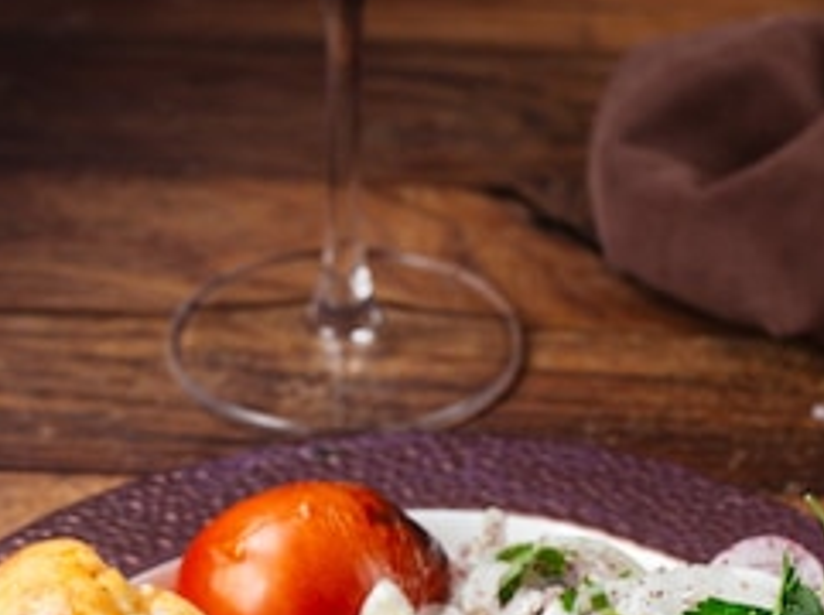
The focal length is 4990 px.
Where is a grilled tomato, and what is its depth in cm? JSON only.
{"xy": [309, 568], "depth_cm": 114.5}
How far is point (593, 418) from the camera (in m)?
1.313
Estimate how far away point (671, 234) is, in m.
1.355
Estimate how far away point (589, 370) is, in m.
1.336
